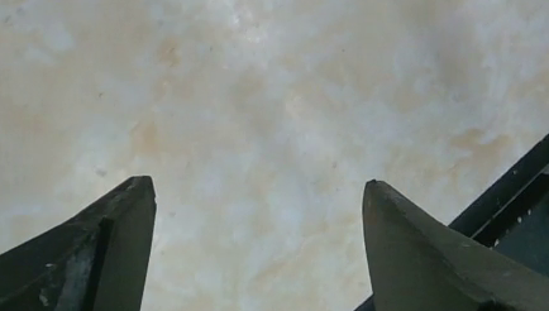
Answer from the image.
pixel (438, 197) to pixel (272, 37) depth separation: 7.2 cm
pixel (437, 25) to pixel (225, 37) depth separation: 5.4 cm
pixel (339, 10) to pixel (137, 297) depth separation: 18.6 cm
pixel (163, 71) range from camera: 28.5 cm
